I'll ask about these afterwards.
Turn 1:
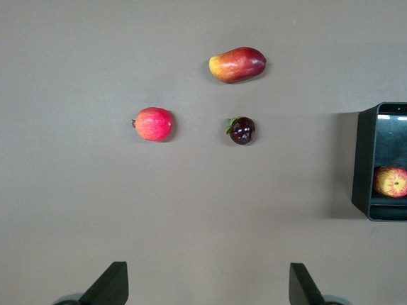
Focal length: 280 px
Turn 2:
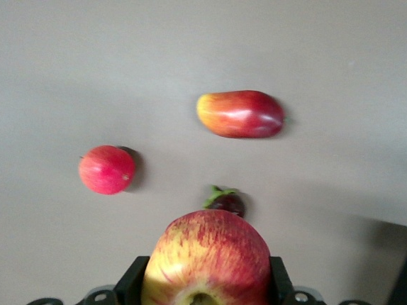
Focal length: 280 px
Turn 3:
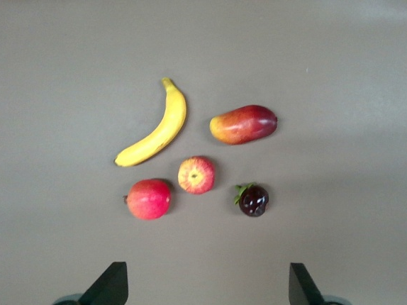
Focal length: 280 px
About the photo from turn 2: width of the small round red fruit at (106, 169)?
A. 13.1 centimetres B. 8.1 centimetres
B

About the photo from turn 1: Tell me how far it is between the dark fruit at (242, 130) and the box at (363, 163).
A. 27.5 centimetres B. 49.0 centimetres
A

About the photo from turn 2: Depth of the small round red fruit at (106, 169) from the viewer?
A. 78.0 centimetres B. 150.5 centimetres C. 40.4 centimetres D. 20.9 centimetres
C

